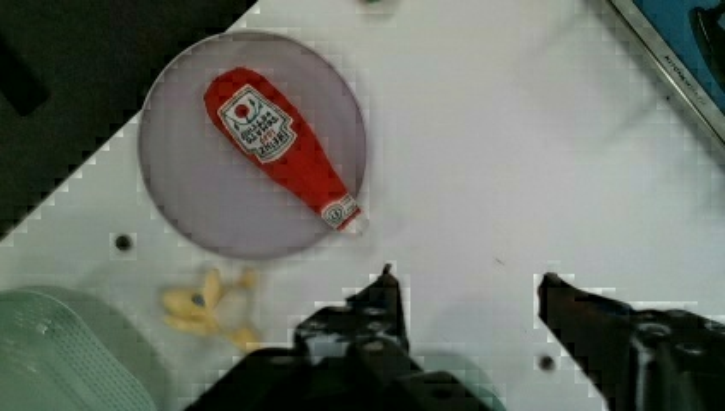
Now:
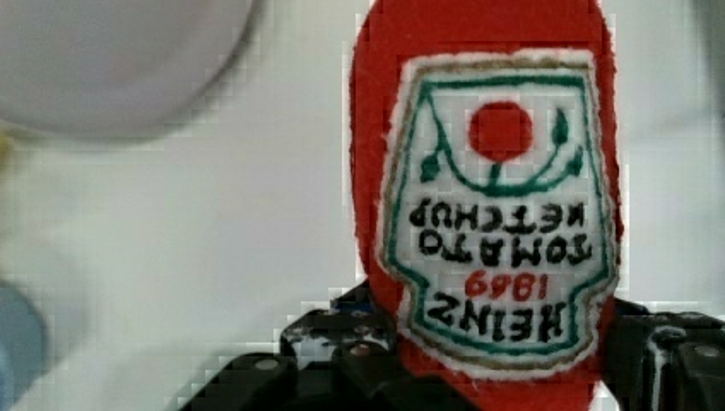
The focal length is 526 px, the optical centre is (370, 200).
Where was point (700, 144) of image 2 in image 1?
[429, 74]
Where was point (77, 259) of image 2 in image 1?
[113, 267]
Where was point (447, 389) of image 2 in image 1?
on the gripper
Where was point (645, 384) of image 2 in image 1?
on the gripper
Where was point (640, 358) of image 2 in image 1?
on the gripper
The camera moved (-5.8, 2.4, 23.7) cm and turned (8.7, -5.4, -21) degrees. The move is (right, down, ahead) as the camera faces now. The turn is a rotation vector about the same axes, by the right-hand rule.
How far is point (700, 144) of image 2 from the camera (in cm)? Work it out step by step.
Same point in image 1: (429, 74)
Lens distortion: small
Without the rotation = (429, 74) rotated by (-8.7, 5.4, 21) degrees = (504, 191)
Parallax in x = 504 - 700 = -196 px
Pixels from centre = 504 - 370 = 134 px
Depth = (focal length · move right - pixels from centre · move ahead) / parallax = (526 · (-5.8) - 134 · 23.7) / (-196) = (-3050.8 - 3175.8) / (-196) = -6226.6 / (-196) = 31.8 cm
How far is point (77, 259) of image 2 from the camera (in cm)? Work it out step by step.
Same point in image 1: (113, 267)
Lens distortion: small
Without the rotation = (113, 267) rotated by (-8.7, 5.4, 21) degrees = (146, 257)
Parallax in x = 146 - 77 = 69 px
Pixels from centre = 146 - 370 = -224 px
Depth = (focal length · move right - pixels from centre · move ahead) / parallax = (526 · (-5.8) - (-224) · 23.7) / 69 = (-3050.8 - (-5308.8)) / 69 = 2258 / 69 = 32.7 cm
